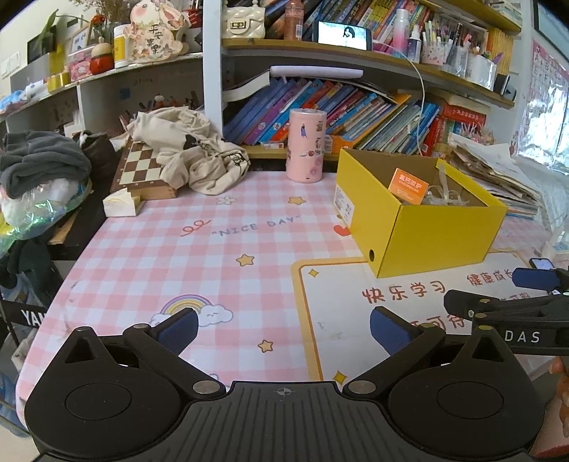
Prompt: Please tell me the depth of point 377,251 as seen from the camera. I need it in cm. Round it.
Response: It's 36 cm away.

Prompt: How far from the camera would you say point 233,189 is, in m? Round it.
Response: Its depth is about 0.57 m.

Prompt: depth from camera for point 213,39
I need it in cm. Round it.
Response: Roughly 44 cm.

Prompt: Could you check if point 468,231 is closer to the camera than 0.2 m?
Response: no

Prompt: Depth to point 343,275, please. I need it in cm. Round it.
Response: It's about 37 cm away.

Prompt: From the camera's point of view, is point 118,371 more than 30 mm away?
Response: yes

